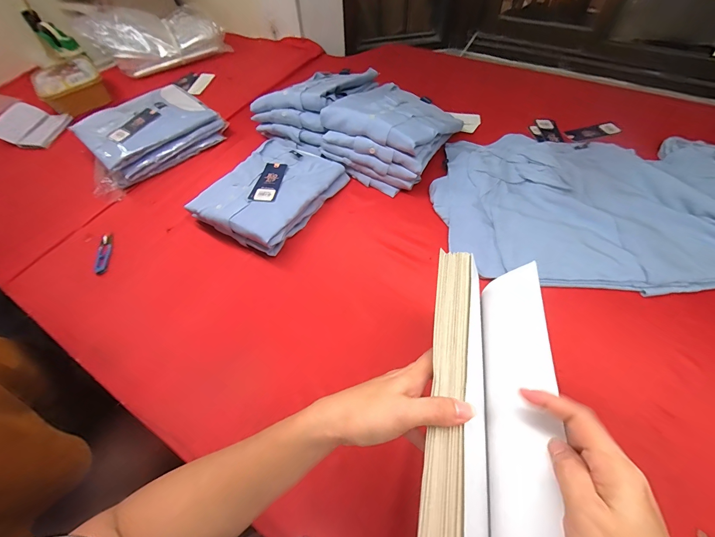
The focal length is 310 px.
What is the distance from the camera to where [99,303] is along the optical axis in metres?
0.559

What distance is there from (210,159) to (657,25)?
4.851 ft

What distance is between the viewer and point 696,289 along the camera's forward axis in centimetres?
48.6

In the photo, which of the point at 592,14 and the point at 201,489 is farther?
the point at 592,14

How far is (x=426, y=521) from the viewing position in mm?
216

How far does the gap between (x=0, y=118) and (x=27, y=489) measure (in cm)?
98.7

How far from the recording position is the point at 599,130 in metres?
0.714

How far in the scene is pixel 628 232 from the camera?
1.782 ft

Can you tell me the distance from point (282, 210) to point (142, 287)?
0.946 ft

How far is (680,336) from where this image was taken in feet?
1.509

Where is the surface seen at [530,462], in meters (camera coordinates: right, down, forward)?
(0.138, 0.155, 0.252)

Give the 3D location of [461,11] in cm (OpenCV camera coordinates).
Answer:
(36.7, -91.5, 111.4)

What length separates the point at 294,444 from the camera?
256 millimetres

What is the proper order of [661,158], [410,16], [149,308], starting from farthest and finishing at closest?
[410,16] → [661,158] → [149,308]

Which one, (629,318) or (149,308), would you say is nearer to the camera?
(629,318)

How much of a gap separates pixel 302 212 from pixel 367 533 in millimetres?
496

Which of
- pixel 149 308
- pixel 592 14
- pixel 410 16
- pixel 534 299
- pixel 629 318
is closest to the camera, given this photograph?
pixel 534 299

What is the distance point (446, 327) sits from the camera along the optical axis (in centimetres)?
28.7

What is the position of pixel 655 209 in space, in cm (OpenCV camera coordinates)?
(53.1, -10.5, 55.9)

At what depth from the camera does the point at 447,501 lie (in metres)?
0.220

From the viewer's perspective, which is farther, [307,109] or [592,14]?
[592,14]

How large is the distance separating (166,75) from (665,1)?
1645mm

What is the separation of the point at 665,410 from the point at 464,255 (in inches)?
14.83
